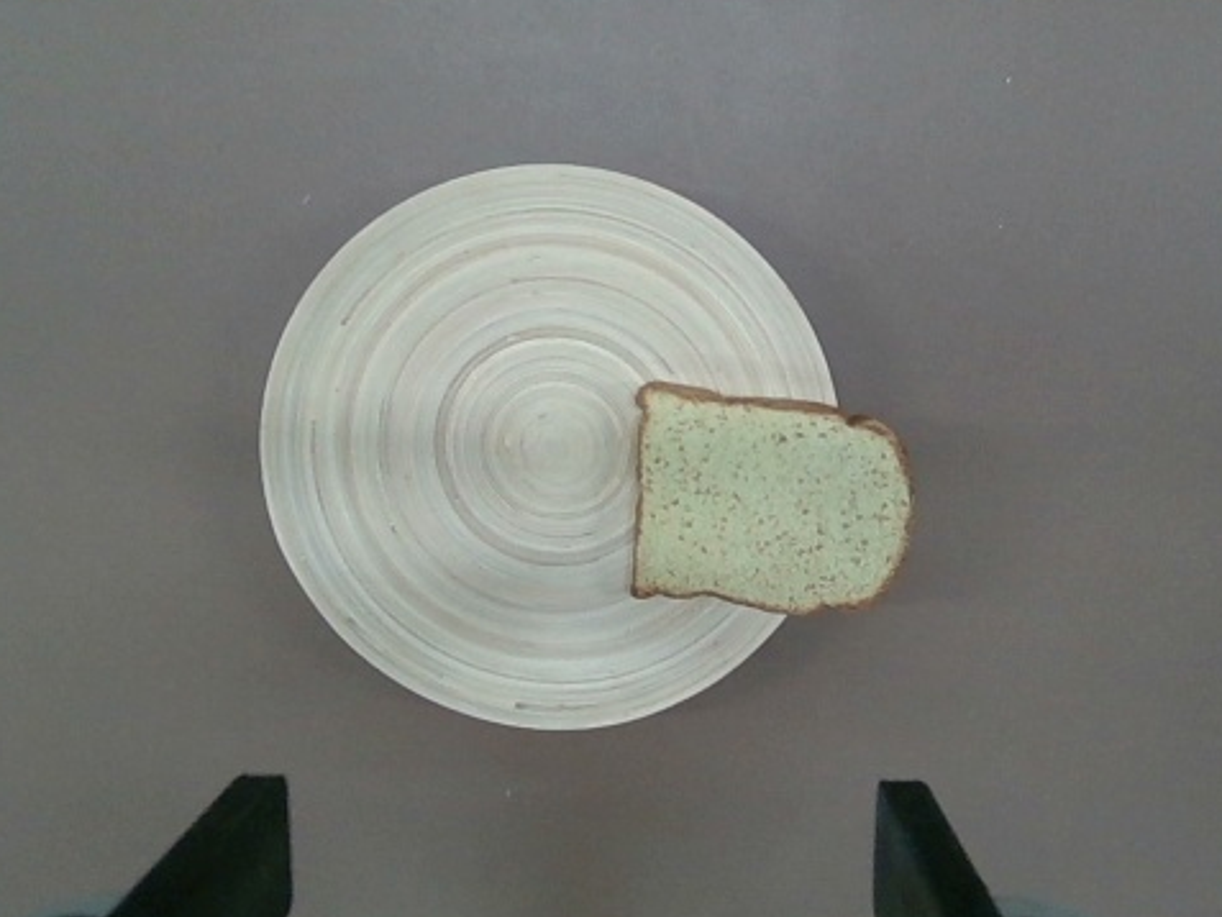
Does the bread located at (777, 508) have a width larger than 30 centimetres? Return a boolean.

False

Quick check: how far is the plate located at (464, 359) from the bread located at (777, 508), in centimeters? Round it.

approx 18 centimetres

